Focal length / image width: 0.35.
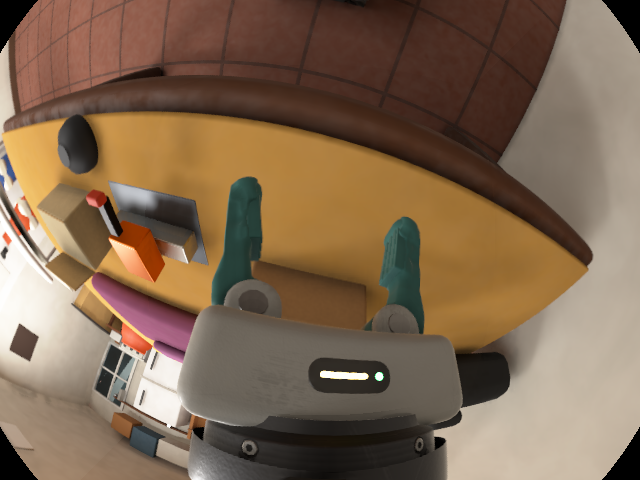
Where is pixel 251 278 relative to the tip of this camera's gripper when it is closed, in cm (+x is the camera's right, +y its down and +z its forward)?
(-2.8, 2.9, -4.8)

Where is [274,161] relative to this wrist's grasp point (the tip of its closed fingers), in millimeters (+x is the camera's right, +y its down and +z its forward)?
(-45, -53, 64)

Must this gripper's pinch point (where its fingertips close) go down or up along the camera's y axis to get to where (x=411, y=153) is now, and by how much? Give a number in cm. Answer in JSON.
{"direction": "up", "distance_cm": 6.2}

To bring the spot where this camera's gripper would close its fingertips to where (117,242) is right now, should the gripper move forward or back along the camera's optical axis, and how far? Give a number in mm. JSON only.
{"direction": "forward", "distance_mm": 70}

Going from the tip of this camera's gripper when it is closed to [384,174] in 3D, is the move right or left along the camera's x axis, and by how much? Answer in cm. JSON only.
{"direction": "right", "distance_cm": 5.2}

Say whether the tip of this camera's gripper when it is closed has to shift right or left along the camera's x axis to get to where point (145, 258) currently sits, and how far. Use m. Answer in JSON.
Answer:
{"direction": "left", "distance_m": 0.221}

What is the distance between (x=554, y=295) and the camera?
299 mm

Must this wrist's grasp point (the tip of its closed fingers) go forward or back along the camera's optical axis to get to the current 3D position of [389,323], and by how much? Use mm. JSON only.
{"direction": "back", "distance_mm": 51}

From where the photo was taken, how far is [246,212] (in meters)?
0.092

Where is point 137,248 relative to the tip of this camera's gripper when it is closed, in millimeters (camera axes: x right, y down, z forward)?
(-216, 26, 76)

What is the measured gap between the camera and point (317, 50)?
66.0 centimetres

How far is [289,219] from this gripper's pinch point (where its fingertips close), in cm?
11.7

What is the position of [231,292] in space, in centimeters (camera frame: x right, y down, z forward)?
(-2.7, 1.6, 6.4)

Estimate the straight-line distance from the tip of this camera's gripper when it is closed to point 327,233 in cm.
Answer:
12.0

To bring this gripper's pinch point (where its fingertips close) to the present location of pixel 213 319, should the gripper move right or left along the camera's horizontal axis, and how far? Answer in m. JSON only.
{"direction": "left", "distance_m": 0.028}

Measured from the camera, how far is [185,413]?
2507 mm

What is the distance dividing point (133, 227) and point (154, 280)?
0.079 meters

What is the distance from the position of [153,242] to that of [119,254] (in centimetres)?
5.8

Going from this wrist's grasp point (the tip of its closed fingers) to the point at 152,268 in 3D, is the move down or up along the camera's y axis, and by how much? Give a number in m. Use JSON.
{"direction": "down", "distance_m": 0.054}

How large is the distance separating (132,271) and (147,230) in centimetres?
8.2
